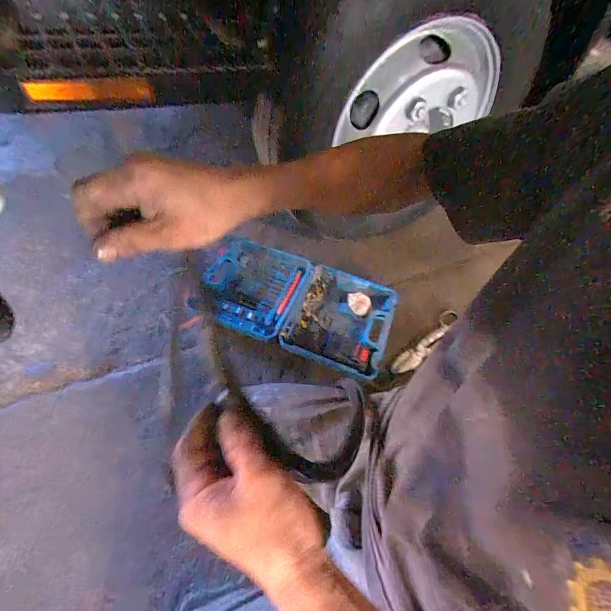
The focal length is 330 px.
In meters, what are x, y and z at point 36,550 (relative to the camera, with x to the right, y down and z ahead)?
(-0.449, 0.409, 0.554)

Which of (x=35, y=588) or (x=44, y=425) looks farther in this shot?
(x=44, y=425)

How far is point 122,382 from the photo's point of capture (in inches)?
27.98

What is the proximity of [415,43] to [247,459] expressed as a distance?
833 millimetres

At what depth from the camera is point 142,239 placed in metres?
0.24

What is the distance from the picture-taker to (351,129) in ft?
2.45

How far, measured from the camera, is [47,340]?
74.7 cm

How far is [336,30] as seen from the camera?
547 millimetres

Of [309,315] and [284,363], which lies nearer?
[284,363]

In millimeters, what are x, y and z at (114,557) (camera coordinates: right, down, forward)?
(-321, 423, 557)

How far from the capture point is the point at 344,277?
940mm

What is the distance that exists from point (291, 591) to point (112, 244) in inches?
9.92

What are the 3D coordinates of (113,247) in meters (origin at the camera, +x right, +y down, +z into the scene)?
(-0.139, -0.042, 0.241)

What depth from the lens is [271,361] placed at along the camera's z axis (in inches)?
29.91

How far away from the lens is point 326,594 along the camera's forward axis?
0.20 m

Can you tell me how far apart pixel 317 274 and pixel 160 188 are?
713 millimetres

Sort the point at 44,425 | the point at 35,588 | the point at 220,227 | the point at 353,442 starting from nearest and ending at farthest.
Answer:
the point at 220,227 → the point at 353,442 → the point at 35,588 → the point at 44,425

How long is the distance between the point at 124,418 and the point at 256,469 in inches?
22.47

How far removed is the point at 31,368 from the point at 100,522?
0.36 meters

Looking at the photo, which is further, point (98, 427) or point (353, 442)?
point (98, 427)

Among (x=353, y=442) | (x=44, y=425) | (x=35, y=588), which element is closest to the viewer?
(x=353, y=442)

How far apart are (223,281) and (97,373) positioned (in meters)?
0.35

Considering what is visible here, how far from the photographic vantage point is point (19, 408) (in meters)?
0.67
